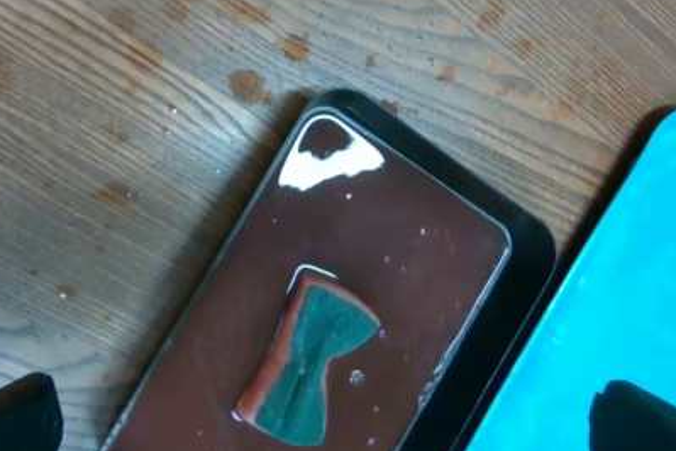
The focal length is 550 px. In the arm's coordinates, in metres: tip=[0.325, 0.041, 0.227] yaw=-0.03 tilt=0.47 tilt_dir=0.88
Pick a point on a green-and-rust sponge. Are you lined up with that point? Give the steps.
Green-and-rust sponge: at (327, 324)
Spot straight below the gripper: (204, 231)
Gap right in the picture ≈ 0.068 m
Gap up in the picture ≈ -0.053 m
Picture right, in the arm's axes = (cos(yaw), sin(yaw)) = (cos(-0.03), sin(-0.03)) = (1.000, -0.030)
Picture up, in the arm's axes = (-sin(yaw), cos(yaw)) = (0.030, 1.000)
Move = gap right × picture right + gap up × picture up = 0.068 × (1.000, -0.030) + (-0.053) × (0.030, 1.000) = (0.066, -0.055) m
New position = tip + move = (0.325, 0.041) + (0.066, -0.055) = (0.391, -0.014) m
Length of the move = √(0.066² + (-0.055)²) = 0.086 m
Lined up (within 0.02 m)? 0.086 ≥ 0.02, so no
